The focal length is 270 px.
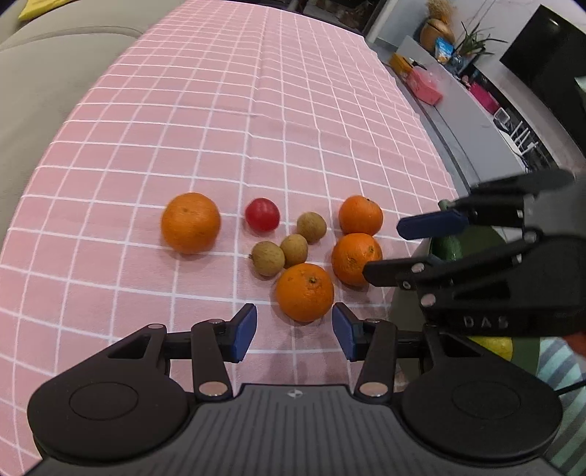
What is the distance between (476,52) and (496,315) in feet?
7.616

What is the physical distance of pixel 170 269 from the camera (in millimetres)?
198

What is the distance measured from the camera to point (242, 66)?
37.1cm

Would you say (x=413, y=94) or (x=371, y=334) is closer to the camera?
(x=371, y=334)

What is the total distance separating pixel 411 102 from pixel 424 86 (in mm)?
199

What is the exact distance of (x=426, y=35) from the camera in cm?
159.7

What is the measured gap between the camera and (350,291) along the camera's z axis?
0.237m

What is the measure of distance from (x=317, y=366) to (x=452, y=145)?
5.466 ft

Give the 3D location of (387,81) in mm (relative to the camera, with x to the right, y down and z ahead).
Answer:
(216, -378, 534)

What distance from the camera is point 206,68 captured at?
1.129ft

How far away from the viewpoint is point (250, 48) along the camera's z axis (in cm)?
41.5

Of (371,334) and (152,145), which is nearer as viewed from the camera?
(371,334)

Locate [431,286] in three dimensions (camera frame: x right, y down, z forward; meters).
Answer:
(0.065, 0.020, 0.119)

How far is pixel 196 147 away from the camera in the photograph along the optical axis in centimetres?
26.2

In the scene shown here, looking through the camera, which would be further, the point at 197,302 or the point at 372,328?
the point at 197,302

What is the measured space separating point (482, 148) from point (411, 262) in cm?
165.5

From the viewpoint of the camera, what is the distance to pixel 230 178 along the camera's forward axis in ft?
0.842

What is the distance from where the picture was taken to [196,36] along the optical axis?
39.8 centimetres

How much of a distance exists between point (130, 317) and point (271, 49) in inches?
20.12

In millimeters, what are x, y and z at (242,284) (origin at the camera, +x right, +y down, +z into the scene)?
(-41, 32, 212)

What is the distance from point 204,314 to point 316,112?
308 mm

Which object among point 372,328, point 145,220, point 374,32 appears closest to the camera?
point 372,328

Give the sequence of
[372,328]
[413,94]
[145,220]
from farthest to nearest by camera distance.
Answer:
[413,94], [145,220], [372,328]
